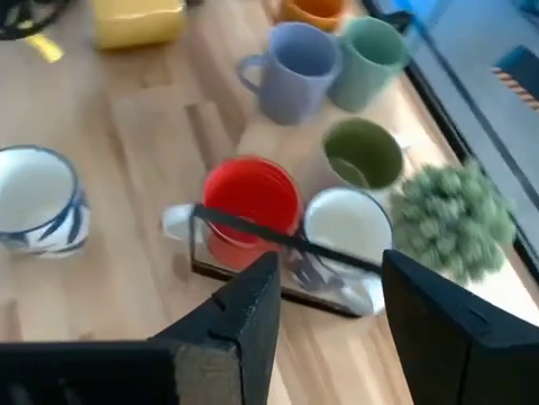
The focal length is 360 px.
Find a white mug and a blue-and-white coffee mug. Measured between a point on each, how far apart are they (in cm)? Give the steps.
White mug: pixel (345, 223), depth: about 32.8 cm
Blue-and-white coffee mug: pixel (18, 208), depth: about 31.1 cm
Difference across the image: about 28.5 cm
Depth difference = 32.8 - 31.1 = 1.7 cm
Straight-line distance = sqrt(difference across the image^2 + depth difference^2) = sqrt(28.5^2 + 1.7^2) = 28.6 cm
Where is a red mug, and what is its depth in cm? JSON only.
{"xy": [250, 187], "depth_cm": 34.2}
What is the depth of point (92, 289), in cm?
37.8
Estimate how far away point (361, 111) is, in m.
0.533
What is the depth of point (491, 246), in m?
0.396
